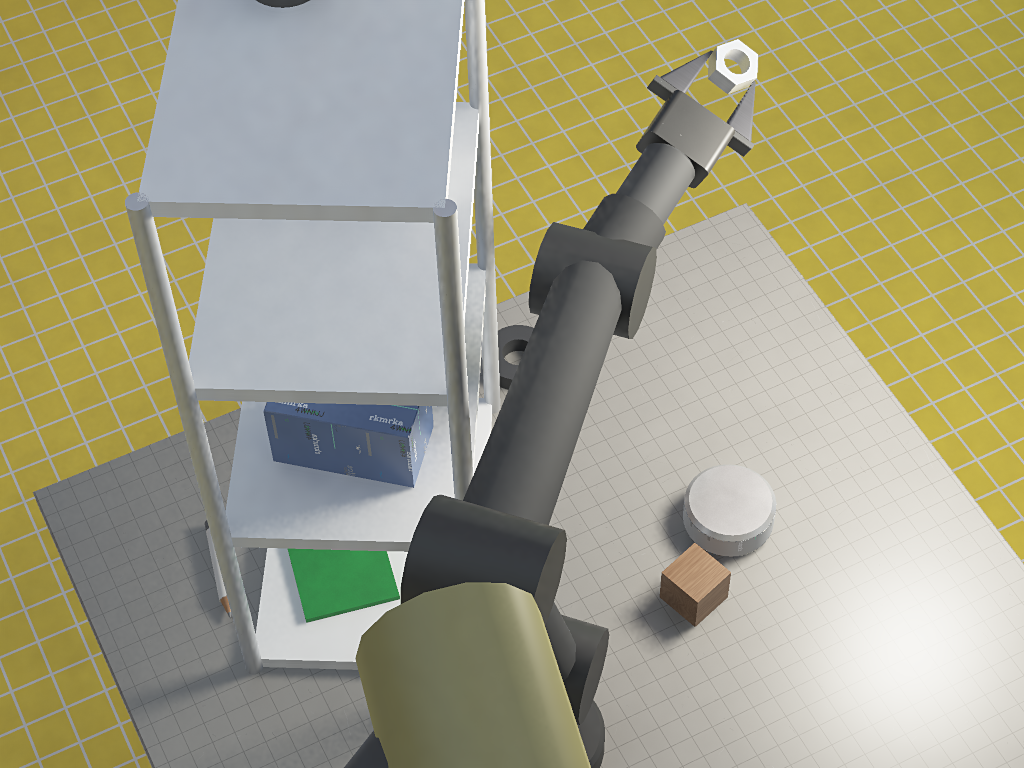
What's the range from the camera to the spot at pixel [529, 420]?
Options: 1.4 metres | 2.3 metres | 0.9 metres | 3.6 metres
Answer:
1.4 metres
How far does the camera sit from the tile at [341, 581]?
Options: 1.8 metres | 3.5 metres | 0.5 metres | 1.0 metres
Answer:
1.8 metres
What's the as-the-crow-flies distance from the nut at [735, 54] to the cube at [695, 584]?
Options: 0.3 metres | 0.5 metres
Answer:
0.5 metres
Report the depth value at the cube at [695, 584].
Options: 6.4 metres | 3.4 metres | 1.0 metres | 1.8 metres
Answer:
1.8 metres
How far away does the nut at [735, 54] sit from the point where this was shot?
Options: 1.2 metres | 1.8 metres | 4.2 metres | 2.7 metres
Answer:
1.8 metres
Which one is closer up, the spot at pixel [746, 406] or the spot at pixel [508, 535]?
Options: the spot at pixel [508, 535] | the spot at pixel [746, 406]
Answer:
the spot at pixel [508, 535]
What depth would a depth sensor at the camera report for the can at [729, 510]?
Options: 1.9 metres | 3.0 metres | 4.8 metres | 7.6 metres
Answer:
1.9 metres
